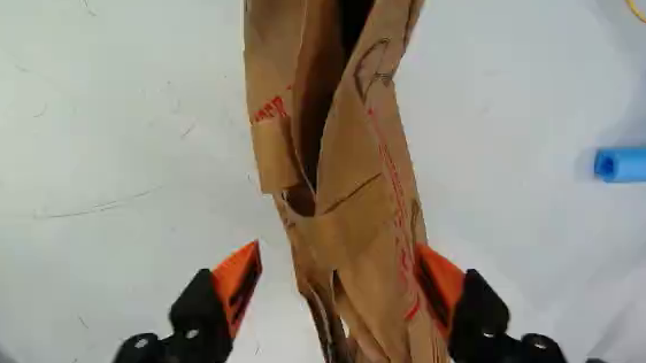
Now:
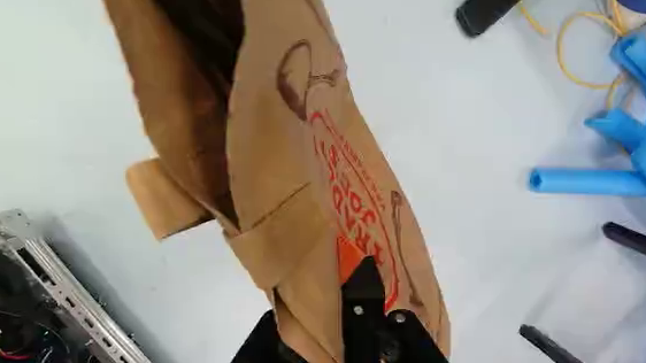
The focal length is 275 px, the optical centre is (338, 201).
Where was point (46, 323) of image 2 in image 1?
out of view
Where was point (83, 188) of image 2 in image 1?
out of view
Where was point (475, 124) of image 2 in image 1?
[514, 91]
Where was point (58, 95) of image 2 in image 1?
out of view
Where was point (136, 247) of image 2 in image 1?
[36, 310]
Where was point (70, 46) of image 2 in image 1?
out of view
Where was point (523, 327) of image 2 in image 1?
out of view
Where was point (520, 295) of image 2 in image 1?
[584, 323]
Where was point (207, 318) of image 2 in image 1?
out of view
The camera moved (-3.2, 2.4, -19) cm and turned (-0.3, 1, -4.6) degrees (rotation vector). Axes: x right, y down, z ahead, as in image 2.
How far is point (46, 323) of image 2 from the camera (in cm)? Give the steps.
Same point in image 1: out of view, so can't triangulate
Depth by eye ≈ 45.8 cm
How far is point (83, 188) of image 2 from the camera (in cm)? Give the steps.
Same point in image 1: out of view, so can't triangulate
Depth by eye ≈ 51.9 cm
